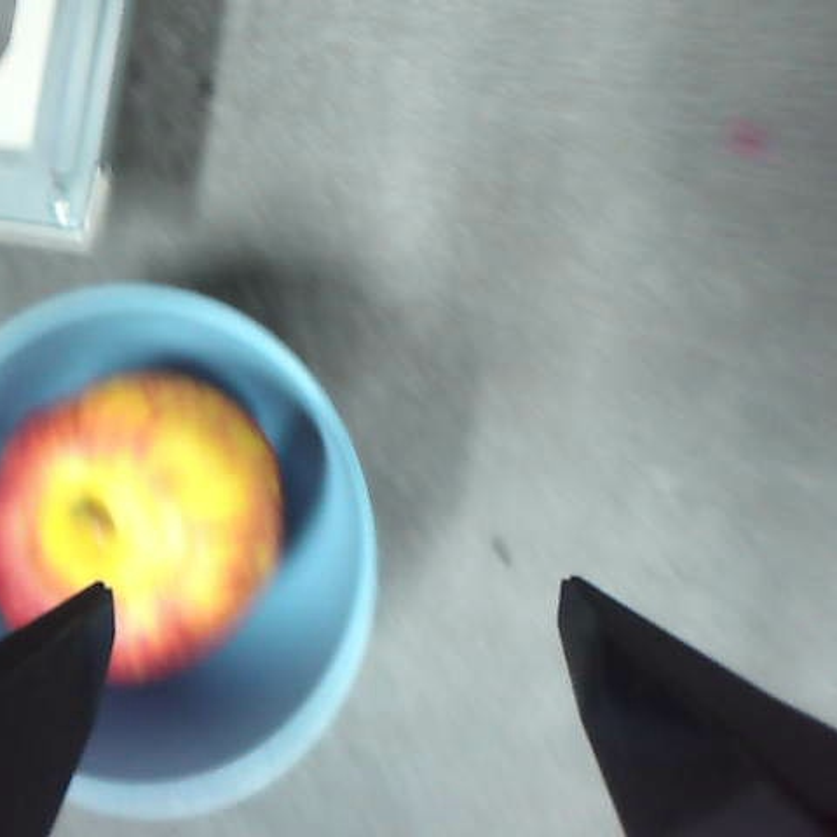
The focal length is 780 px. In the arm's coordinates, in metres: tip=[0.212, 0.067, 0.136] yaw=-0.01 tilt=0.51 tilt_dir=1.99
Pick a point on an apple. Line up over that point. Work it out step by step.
Apple: pixel (140, 487)
Going straight down, the gripper lands at: (421, 547)
Error right in the picture ~ -0.057 m
Error up in the picture ~ 0.017 m
Picture right, in the arm's axes = (cos(yaw), sin(yaw)) = (cos(-0.01), sin(-0.01)) = (1.000, -0.010)
Picture up, in the arm's axes = (-sin(yaw), cos(yaw)) = (0.010, 1.000)
Move = error right * picture right + error up * picture up = -0.057 * (1.000, -0.010) + 0.017 * (0.010, 1.000) = (-0.057, 0.018) m
New position = tip + move = (0.212, 0.067) + (-0.057, 0.018) = (0.155, 0.085) m
Length of the move = sqrt((-0.057)**2 + 0.018**2) = 0.060 m
Lined up already (within 0.02 m)? 0.060 >= 0.02, so no
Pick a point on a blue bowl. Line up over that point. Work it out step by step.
Blue bowl: pixel (183, 745)
Going straight down, the gripper lands at: (421, 547)
Error right in the picture ~ -0.054 m
Error up in the picture ~ -0.047 m
Picture right, in the arm's axes = (cos(yaw), sin(yaw)) = (cos(-0.01), sin(-0.01)) = (1.000, -0.010)
Picture up, in the arm's axes = (-sin(yaw), cos(yaw)) = (0.010, 1.000)
Move = error right * picture right + error up * picture up = -0.054 * (1.000, -0.010) + (-0.047) * (0.010, 1.000) = (-0.054, -0.046) m
New position = tip + move = (0.212, 0.067) + (-0.054, -0.046) = (0.158, 0.021) m
Length of the move = sqrt((-0.054)**2 + (-0.046)**2) = 0.071 m
Lined up already (within 0.02 m)? 0.071 >= 0.02, so no
